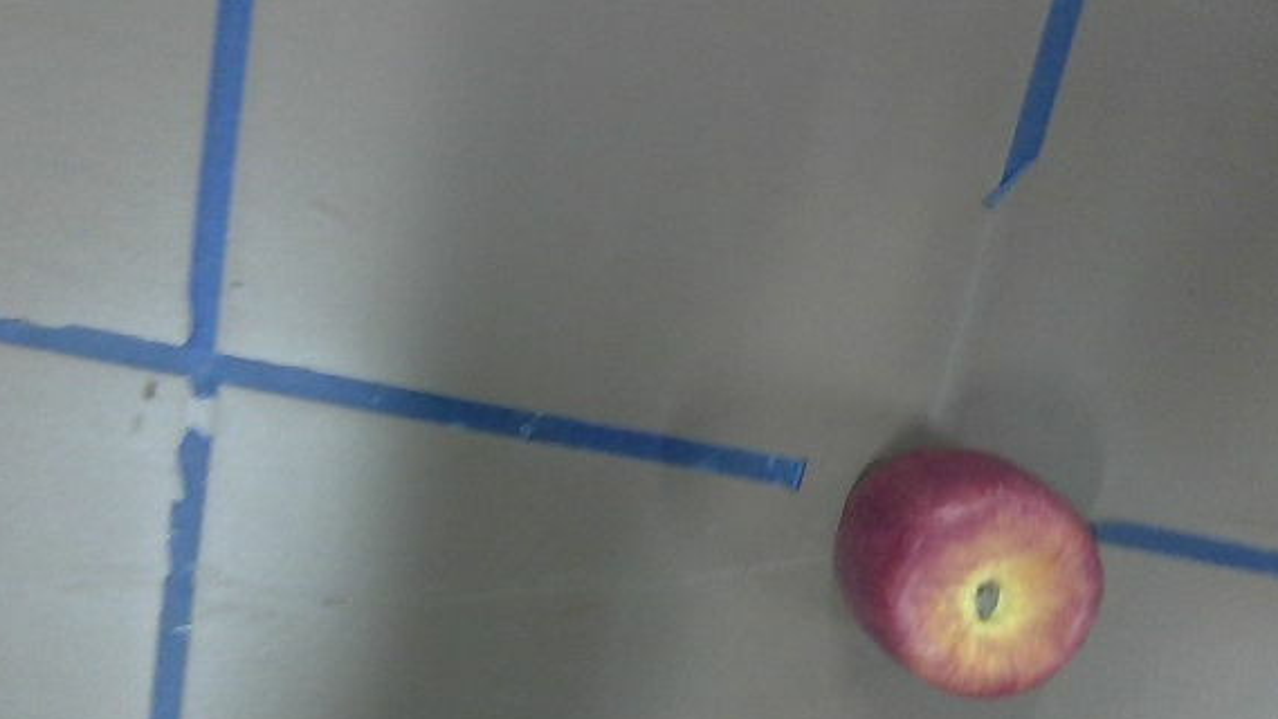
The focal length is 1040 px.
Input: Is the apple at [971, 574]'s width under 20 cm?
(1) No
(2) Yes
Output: (2) Yes
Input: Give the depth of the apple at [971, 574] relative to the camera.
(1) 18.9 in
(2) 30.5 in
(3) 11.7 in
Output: (3) 11.7 in
